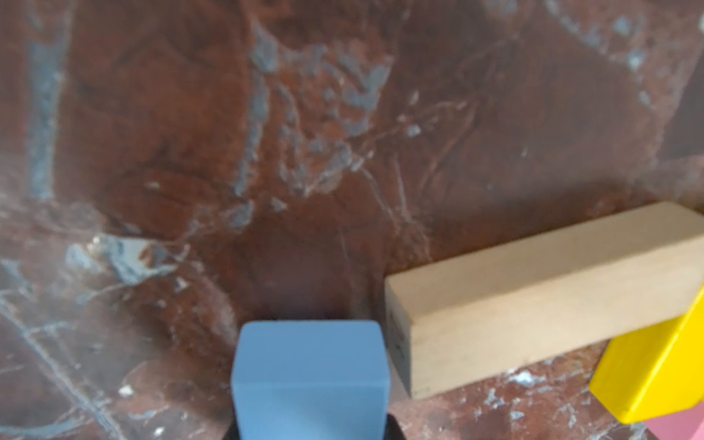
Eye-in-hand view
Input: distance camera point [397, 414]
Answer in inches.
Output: roughly 4.3 in
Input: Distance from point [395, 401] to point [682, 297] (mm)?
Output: roughly 75 mm
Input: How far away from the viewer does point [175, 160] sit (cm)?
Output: roughly 6.0 cm
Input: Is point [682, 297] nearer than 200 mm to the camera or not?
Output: yes
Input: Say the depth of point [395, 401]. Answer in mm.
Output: roughly 107 mm
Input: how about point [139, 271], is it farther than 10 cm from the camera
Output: no
